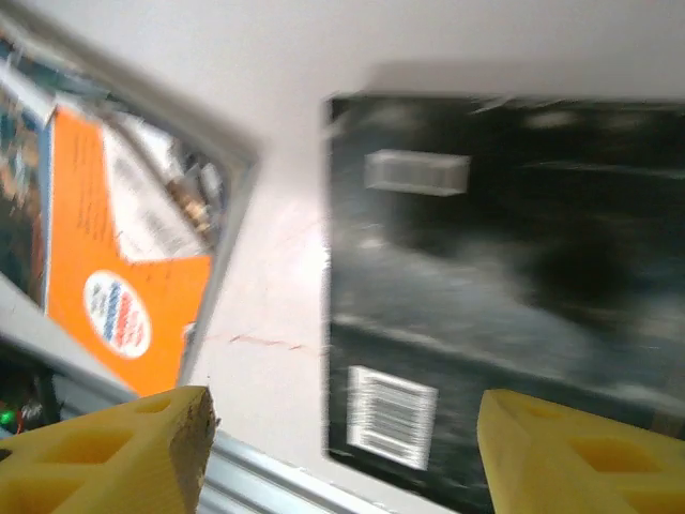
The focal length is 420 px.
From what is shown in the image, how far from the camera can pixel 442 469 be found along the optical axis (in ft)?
0.497

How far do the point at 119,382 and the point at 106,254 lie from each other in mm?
93

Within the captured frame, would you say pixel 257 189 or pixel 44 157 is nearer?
pixel 257 189

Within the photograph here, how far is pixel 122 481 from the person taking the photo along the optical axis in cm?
5.9

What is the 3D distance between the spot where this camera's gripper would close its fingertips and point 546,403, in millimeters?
41

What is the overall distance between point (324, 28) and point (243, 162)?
2.15 inches

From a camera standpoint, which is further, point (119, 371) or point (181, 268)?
point (119, 371)

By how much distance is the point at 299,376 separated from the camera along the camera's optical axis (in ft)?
0.594

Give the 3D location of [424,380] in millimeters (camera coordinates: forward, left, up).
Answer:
(142, -28, -42)

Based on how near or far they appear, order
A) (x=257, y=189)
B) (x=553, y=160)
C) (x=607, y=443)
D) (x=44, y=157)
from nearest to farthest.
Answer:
(x=607, y=443)
(x=553, y=160)
(x=257, y=189)
(x=44, y=157)

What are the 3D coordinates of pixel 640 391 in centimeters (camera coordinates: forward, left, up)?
(11.1, -8.0, -3.6)

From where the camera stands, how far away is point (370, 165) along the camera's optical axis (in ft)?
0.402

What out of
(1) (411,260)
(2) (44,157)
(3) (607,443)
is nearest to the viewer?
(3) (607,443)

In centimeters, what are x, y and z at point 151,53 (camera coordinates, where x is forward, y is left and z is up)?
(16.4, 7.4, 8.0)

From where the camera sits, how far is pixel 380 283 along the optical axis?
135 millimetres

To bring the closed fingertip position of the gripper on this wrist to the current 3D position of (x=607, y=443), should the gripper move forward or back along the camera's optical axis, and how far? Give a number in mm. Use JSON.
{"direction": "back", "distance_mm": 24}

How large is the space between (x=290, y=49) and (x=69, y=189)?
137 mm

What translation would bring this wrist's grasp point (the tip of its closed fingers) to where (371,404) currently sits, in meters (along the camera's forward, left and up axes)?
(0.062, -0.010, -0.021)

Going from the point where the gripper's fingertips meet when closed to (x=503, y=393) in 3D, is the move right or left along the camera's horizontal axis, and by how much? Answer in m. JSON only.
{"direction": "right", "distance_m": 0.032}

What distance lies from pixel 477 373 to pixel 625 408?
4.0cm

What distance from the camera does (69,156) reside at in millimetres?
193

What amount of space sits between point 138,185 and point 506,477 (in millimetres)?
161

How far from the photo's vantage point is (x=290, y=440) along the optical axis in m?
0.197

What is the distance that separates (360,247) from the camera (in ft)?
0.440

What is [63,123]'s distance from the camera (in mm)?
185

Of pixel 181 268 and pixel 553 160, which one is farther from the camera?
pixel 181 268

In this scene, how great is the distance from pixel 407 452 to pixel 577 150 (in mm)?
117
